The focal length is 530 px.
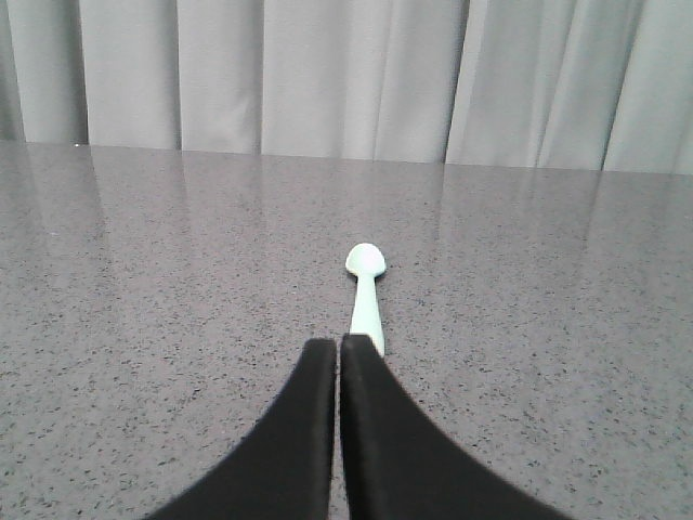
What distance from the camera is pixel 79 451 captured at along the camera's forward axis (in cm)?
25.3

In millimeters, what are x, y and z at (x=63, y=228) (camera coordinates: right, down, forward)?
(-248, -9, 504)

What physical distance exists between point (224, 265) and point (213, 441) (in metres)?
0.20

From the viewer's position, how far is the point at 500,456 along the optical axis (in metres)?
0.26

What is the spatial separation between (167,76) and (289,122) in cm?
18.1

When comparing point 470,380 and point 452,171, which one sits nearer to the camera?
point 470,380

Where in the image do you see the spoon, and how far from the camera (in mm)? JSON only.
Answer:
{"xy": [367, 290], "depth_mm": 386}

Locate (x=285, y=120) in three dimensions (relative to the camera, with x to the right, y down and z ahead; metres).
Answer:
(-0.068, -0.168, 0.776)

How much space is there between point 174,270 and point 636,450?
1.074ft

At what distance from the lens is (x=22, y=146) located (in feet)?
2.54

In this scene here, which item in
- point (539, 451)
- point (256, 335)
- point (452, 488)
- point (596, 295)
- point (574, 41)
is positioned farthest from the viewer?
point (574, 41)

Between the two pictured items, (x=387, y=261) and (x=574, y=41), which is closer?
(x=387, y=261)

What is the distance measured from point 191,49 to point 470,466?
2.487 ft

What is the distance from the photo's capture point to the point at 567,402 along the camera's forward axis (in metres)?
0.30

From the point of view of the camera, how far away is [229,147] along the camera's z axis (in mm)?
794

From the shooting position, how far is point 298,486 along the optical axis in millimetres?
65

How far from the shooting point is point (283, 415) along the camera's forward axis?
3.35 inches

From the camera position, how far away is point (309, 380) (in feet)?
0.32
